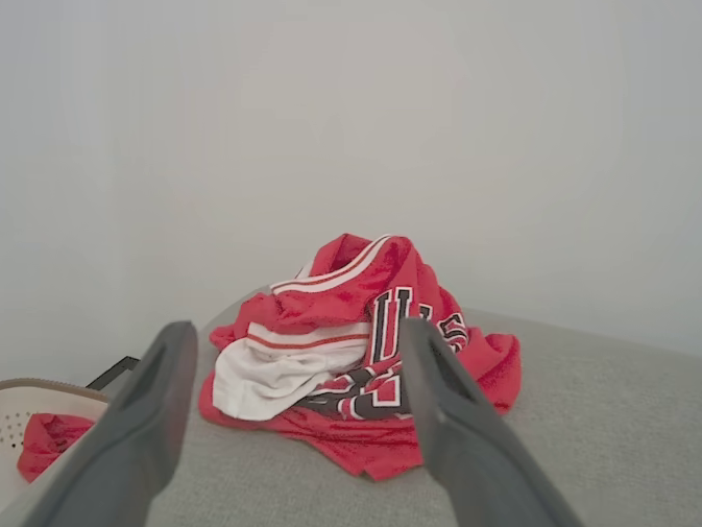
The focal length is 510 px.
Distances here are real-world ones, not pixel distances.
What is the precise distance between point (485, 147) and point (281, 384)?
0.420m

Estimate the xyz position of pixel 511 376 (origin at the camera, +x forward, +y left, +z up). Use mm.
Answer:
(378, -113, -80)

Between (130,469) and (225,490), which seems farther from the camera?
(225,490)

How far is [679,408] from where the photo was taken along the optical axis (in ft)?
1.319

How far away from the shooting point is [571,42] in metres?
0.567

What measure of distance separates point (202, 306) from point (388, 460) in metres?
0.590

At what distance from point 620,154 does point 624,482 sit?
398 millimetres

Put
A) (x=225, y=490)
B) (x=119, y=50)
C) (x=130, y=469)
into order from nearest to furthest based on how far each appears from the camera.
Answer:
(x=130, y=469) → (x=225, y=490) → (x=119, y=50)

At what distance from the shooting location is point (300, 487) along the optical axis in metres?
0.310

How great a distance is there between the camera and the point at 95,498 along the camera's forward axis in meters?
0.063

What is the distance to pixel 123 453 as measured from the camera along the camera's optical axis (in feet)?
0.228

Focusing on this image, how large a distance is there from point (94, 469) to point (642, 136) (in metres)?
0.652

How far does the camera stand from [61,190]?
0.724 meters

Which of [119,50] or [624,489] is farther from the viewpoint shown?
[119,50]

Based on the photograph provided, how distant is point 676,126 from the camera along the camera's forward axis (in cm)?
57.6

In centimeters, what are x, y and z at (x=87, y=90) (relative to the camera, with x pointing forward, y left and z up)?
(73.4, 39.9, 26.2)

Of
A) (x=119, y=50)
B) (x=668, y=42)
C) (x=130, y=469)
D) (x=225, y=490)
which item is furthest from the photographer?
(x=119, y=50)

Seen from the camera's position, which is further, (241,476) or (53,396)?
(53,396)

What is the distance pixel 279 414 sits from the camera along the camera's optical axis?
0.346 m

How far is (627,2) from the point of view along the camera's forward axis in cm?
54.1

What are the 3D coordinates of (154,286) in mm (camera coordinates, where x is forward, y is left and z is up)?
(854, 336, -40)

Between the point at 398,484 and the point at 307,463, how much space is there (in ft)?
0.189

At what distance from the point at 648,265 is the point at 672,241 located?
0.124 ft
